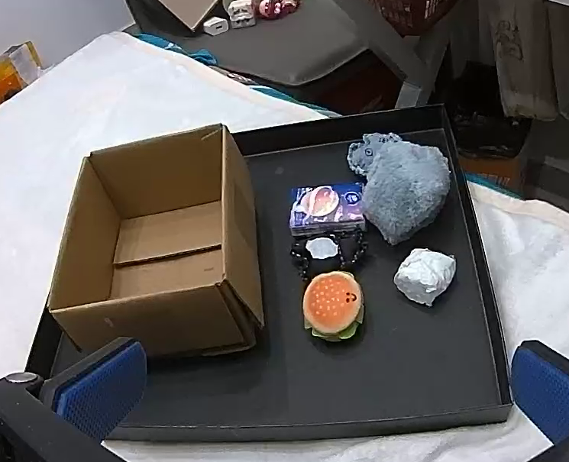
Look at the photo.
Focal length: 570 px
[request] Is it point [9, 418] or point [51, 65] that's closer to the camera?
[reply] point [9, 418]
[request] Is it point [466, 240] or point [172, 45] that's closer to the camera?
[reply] point [466, 240]
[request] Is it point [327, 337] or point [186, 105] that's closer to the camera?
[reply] point [327, 337]
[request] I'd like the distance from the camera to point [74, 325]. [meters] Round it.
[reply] 0.41 m
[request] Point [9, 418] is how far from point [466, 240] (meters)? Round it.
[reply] 0.45 m
